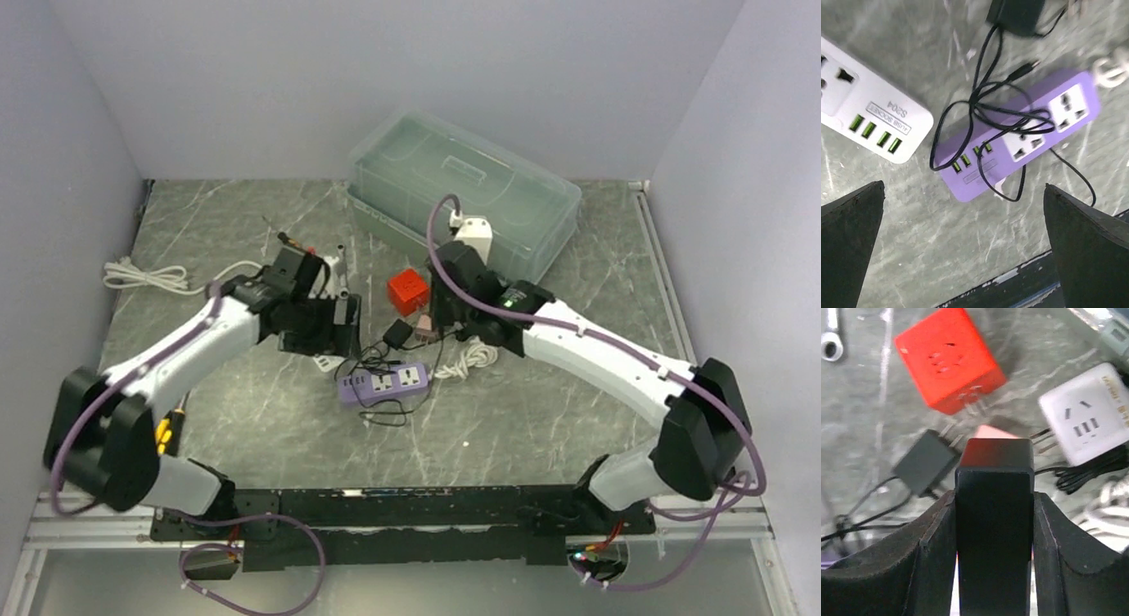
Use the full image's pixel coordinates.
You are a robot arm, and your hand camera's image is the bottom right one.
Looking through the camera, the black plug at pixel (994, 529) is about 13.3 cm away.
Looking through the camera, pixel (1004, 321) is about 30.3 cm away.
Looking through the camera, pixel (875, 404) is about 33.1 cm away.
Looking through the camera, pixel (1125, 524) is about 25.1 cm away.
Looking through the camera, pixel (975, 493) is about 13.1 cm away.
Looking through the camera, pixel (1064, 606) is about 6.0 cm away.
